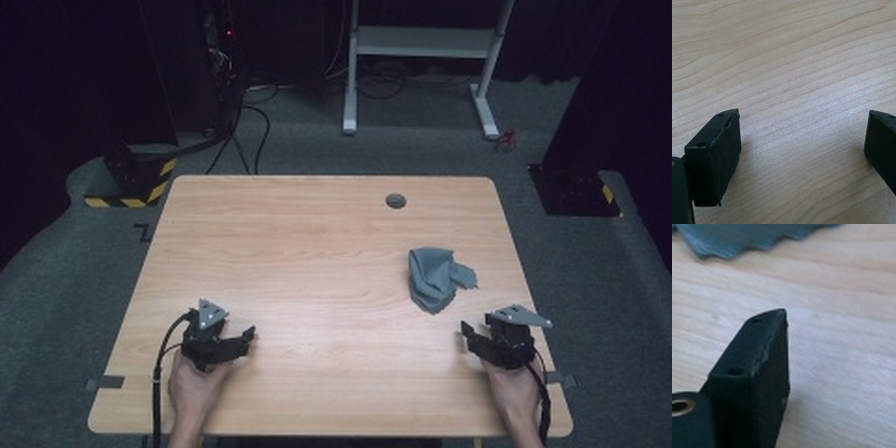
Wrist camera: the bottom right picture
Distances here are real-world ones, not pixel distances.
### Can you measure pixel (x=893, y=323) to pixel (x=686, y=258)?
7.9 centimeters

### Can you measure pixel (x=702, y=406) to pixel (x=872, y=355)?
6.3 centimeters

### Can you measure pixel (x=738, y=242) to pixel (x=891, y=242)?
5.6 centimeters

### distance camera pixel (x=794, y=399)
11.3 centimeters

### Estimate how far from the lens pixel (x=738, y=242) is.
14.2 centimeters

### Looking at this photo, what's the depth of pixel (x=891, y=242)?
13.8 centimeters

